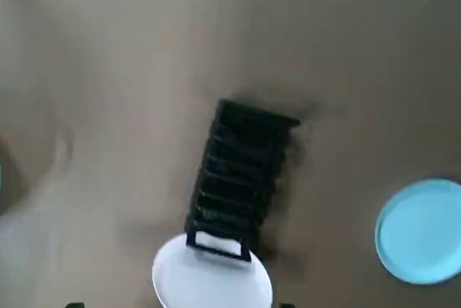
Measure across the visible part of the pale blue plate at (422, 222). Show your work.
True size ≈ 18.7 cm
Opposite edges: (422, 180), (422, 284)
Size in the image = 284 - 180 = 104 px
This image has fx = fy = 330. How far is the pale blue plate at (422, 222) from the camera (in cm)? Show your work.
Distance from the camera = focal length · true size / size in the image = 330 · 18.7 / 104 = 59.3 cm
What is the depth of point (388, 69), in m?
0.517
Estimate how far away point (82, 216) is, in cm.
56.4
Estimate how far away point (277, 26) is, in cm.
50.3
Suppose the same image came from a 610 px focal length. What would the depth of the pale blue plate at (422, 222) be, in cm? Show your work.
Distance from the camera = focal length · true size / size in the image = 610 · 18.7 / 104 = 109.7 cm
